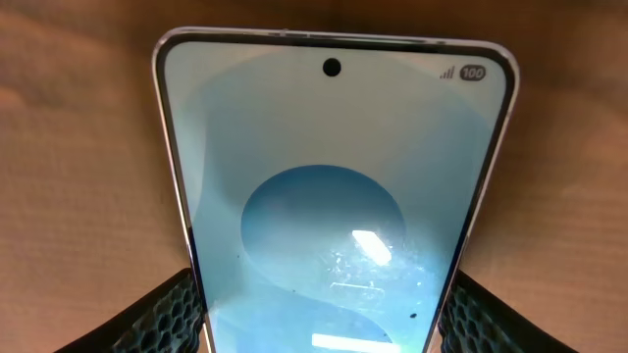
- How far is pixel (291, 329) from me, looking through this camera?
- Around 0.098 meters
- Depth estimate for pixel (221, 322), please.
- Around 0.099 meters
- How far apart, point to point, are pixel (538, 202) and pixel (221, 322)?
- Around 0.097 meters
